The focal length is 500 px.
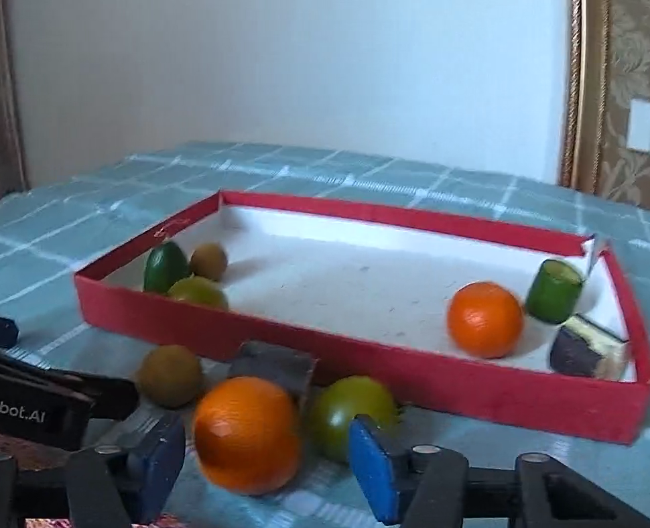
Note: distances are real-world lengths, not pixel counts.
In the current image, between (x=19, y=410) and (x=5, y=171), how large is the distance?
4.014ft

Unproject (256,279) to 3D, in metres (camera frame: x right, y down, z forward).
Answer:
(-0.046, 0.011, 0.341)

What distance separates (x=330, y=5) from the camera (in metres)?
0.867

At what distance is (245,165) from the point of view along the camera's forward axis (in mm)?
655

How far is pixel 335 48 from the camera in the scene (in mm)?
899

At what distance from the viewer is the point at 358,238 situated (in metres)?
0.397

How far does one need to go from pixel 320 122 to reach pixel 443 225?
640 millimetres

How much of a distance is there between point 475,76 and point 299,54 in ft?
1.107

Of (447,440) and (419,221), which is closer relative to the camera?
(447,440)

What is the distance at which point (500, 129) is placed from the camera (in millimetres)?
892

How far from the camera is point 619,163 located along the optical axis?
0.782 m

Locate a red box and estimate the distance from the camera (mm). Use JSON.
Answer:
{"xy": [339, 352], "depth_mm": 220}

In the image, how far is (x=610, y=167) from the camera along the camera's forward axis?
789 millimetres

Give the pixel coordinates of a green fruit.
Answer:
(349, 416)

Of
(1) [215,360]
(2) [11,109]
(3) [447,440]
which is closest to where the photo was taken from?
(3) [447,440]

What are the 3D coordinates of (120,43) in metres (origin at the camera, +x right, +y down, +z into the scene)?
(-0.435, -0.501, 0.970)

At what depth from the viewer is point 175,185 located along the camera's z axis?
1.888 ft

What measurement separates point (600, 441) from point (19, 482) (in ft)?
0.754

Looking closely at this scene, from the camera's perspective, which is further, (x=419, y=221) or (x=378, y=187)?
(x=378, y=187)
